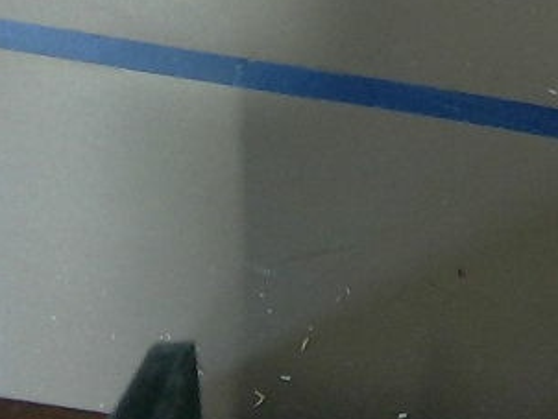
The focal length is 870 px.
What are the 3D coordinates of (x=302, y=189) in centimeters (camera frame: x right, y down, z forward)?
(0.8, -0.7, 28.3)

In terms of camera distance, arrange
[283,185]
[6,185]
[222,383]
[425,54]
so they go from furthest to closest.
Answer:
1. [222,383]
2. [6,185]
3. [283,185]
4. [425,54]

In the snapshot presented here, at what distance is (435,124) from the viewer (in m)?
0.26

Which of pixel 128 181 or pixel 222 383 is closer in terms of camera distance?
pixel 128 181

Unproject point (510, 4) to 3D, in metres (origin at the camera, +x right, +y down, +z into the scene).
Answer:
(0.065, -0.058, 0.235)

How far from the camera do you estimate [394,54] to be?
0.824ft

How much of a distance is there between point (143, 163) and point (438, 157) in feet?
0.32

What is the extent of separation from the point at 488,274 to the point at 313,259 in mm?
59

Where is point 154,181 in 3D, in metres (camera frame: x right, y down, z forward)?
(-0.041, -0.009, 0.293)

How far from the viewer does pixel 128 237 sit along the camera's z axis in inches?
12.12

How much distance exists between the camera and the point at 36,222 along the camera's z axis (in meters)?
0.31

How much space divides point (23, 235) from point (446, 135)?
0.502 feet

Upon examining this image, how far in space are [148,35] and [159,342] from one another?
12.1 centimetres

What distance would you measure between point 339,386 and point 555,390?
0.258 feet

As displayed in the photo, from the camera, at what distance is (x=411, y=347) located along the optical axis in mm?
309

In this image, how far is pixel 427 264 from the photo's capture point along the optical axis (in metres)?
0.29

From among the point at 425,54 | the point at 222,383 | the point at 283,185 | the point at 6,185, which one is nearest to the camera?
the point at 425,54

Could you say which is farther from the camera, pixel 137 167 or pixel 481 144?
pixel 137 167

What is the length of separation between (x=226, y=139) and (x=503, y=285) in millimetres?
104

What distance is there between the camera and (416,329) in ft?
1.00

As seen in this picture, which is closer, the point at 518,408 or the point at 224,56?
the point at 224,56

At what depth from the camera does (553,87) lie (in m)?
0.25

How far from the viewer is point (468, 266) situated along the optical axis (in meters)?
0.29
